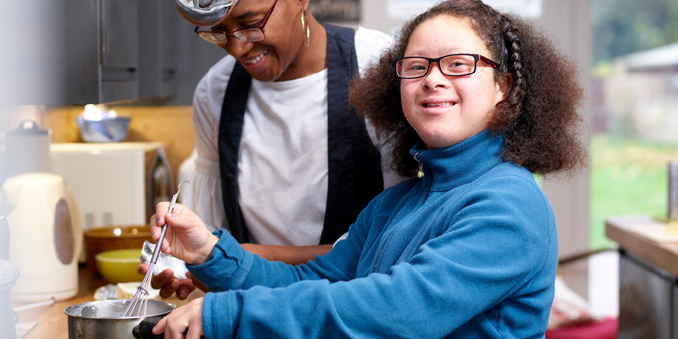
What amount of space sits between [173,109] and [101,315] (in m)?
1.97

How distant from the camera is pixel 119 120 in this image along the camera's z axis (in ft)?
8.42

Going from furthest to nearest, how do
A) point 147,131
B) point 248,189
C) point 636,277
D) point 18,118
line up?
point 147,131 > point 636,277 > point 18,118 > point 248,189

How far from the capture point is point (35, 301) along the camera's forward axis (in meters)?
1.43

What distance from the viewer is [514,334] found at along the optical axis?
0.87 meters

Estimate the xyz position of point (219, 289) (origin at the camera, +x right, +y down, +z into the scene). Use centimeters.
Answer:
(-18, 18, 100)

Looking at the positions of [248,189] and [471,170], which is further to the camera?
[248,189]

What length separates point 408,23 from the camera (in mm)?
1126

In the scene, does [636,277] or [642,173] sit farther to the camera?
[642,173]

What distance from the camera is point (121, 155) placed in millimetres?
2289

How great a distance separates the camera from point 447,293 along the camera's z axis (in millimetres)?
789

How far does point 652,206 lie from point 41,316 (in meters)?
3.44

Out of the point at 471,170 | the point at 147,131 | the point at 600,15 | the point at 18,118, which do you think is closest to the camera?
the point at 471,170

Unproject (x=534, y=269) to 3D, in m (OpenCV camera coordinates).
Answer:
(0.26, 0.13, 0.85)

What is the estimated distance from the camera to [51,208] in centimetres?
143

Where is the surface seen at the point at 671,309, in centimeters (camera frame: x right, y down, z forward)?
(103, 43, 201)

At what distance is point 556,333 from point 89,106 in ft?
6.51

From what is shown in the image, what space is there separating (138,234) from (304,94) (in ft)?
2.15

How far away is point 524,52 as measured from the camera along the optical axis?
41.0 inches

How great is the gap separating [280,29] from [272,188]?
0.34m

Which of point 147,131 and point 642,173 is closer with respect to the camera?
point 147,131

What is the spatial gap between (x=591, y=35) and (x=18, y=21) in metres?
3.24

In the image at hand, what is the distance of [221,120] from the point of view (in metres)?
1.38
